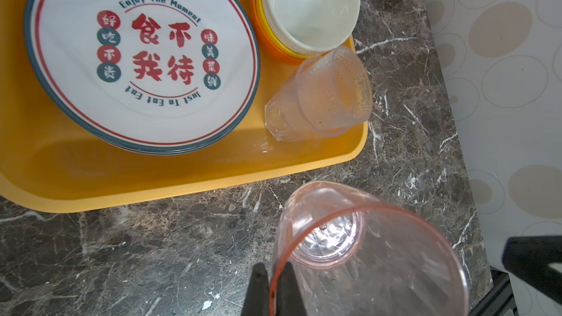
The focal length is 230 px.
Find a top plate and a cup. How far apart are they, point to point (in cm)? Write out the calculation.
Top plate: at (140, 38), depth ≈ 23.4 cm
Cup: at (321, 102), depth ≈ 21.8 cm
Difference across the image ≈ 18.8 cm
Depth difference = 23.4 - 21.8 = 1.6 cm
Straight-line distance = √(difference across the image² + depth difference²) = √(18.8² + 1.6²) = 18.9 cm
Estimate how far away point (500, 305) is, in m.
0.512
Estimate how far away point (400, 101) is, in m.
0.464
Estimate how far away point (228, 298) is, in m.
0.261
